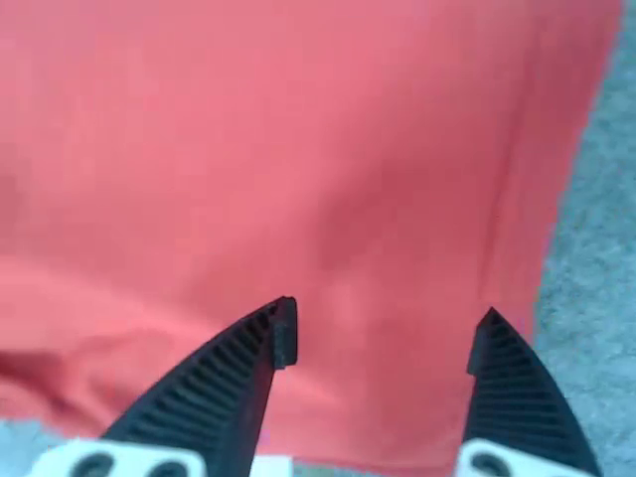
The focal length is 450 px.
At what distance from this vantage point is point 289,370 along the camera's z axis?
0.535ft

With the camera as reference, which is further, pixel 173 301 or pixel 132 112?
pixel 173 301

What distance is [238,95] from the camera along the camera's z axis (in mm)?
132

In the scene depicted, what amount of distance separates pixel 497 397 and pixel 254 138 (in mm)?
95

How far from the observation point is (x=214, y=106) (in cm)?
13.3

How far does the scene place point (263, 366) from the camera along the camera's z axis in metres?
0.11

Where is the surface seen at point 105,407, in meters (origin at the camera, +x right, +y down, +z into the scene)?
(-0.083, 0.063, 0.168)

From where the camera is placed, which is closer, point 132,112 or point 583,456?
point 583,456

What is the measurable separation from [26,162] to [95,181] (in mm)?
21

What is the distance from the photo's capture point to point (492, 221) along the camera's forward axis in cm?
14.4

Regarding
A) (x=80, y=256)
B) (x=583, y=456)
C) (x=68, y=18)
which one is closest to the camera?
(x=583, y=456)

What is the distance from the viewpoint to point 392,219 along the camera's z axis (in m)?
0.14

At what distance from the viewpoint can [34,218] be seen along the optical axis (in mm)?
143

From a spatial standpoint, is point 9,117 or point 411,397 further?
point 411,397

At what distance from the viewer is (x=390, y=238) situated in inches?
5.76

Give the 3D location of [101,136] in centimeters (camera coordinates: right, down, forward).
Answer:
(-6.8, -3.1, 13.5)

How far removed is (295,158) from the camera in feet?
0.45

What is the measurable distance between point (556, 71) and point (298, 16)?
2.98 inches

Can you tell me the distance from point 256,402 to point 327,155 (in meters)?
0.07

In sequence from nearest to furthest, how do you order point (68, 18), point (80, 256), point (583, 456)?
point (583, 456)
point (68, 18)
point (80, 256)

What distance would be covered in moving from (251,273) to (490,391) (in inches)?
3.36

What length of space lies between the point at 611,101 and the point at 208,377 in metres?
0.14

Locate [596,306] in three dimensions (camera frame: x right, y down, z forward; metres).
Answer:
(0.093, 0.023, 0.156)
